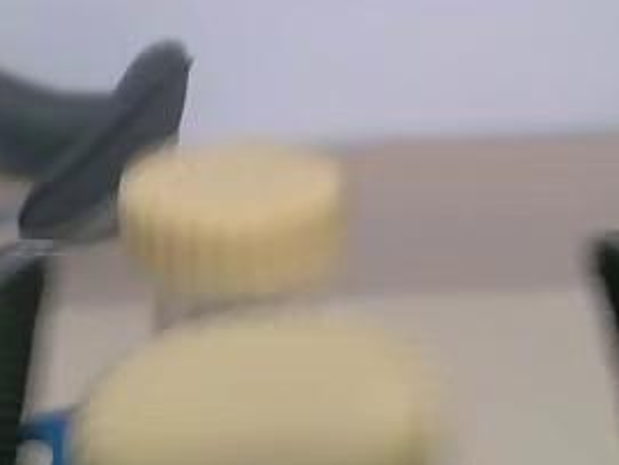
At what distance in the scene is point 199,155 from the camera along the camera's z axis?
147 millimetres

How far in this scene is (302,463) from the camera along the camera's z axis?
0.284 ft

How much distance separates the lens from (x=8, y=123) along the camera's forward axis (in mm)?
489

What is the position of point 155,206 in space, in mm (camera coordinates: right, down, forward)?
(-23, -4, 137)

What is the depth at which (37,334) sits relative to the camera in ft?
0.29

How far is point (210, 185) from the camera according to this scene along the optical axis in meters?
0.14

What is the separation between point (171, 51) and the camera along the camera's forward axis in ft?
1.44

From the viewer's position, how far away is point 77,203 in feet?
1.37

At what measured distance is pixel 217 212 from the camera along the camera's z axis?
134 millimetres

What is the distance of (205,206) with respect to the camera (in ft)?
0.44
